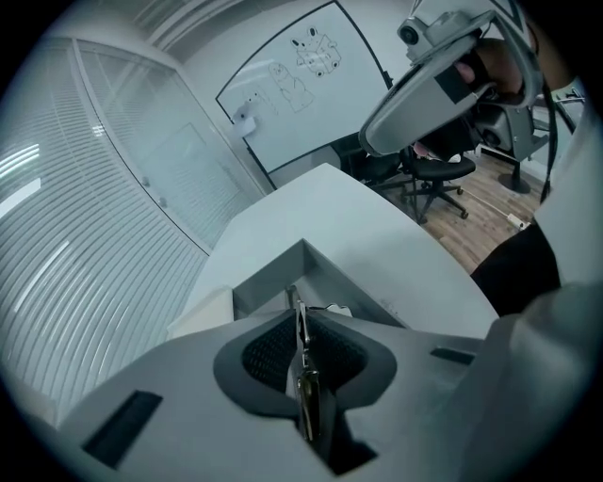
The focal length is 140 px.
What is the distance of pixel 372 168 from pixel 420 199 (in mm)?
646

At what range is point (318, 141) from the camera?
3.060 feet

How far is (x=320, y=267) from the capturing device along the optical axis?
20.3 centimetres

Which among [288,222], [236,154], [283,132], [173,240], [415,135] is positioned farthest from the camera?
[236,154]

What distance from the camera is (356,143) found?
3.353ft

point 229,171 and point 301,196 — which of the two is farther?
point 229,171

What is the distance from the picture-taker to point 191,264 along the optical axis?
0.463m

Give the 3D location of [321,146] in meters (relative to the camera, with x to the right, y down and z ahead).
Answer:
(0.161, -0.717, 0.951)

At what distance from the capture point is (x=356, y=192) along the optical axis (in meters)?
0.314

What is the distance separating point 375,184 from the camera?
4.103 ft

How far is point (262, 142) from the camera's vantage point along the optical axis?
107.8 centimetres

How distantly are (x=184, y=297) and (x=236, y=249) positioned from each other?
9.86 inches

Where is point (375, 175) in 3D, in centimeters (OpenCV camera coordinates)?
(68.2, -59.8, 113.9)

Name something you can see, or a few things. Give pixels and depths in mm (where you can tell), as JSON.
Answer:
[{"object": "whiteboard", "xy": [301, 85]}, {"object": "office chair", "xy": [438, 175]}, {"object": "container", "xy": [274, 279], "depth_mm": 195}]

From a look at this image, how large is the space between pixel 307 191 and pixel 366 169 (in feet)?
3.295

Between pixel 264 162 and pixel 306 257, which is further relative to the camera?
pixel 264 162

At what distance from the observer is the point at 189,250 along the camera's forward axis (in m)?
0.479

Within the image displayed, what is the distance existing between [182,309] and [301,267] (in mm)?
445
